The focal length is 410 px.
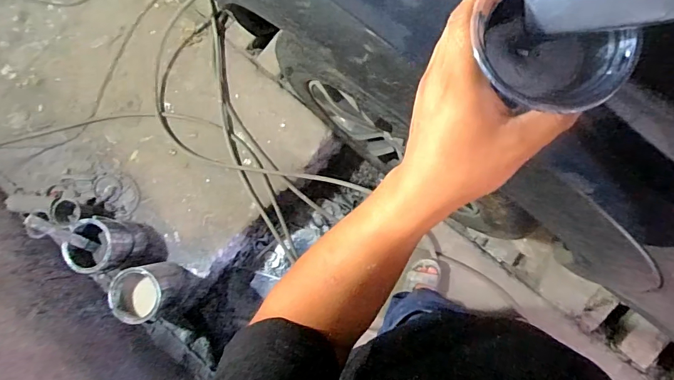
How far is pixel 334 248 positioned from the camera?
0.334 m

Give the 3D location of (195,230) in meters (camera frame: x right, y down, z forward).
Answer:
(-0.524, 0.149, 1.509)

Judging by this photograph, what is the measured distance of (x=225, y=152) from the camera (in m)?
1.495

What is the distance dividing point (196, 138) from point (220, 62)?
1.028 feet

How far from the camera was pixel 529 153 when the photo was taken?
0.790 feet

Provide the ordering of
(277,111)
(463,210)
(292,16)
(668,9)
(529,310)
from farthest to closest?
(277,111) > (529,310) > (463,210) > (292,16) > (668,9)

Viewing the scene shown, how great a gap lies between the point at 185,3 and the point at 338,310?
158.0cm

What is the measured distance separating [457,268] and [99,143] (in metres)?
1.370

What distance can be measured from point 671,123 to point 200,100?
4.986 ft

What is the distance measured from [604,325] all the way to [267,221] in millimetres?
1182

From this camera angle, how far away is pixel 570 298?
133.2cm

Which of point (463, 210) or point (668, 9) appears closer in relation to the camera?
point (668, 9)

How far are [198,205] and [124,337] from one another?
0.491 meters

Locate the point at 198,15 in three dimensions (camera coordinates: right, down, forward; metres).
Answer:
(-0.533, -0.674, 1.576)

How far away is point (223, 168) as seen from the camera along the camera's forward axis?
1495 millimetres

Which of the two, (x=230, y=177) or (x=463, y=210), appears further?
(x=230, y=177)

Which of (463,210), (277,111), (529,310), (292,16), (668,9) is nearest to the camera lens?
(668,9)

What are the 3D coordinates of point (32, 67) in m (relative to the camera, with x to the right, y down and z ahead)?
(-1.193, -0.479, 1.598)

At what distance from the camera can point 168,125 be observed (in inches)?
61.05

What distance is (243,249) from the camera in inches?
64.24

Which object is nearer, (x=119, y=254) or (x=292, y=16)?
(x=292, y=16)

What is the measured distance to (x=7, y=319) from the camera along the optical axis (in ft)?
3.419

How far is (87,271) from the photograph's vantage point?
1.343 m
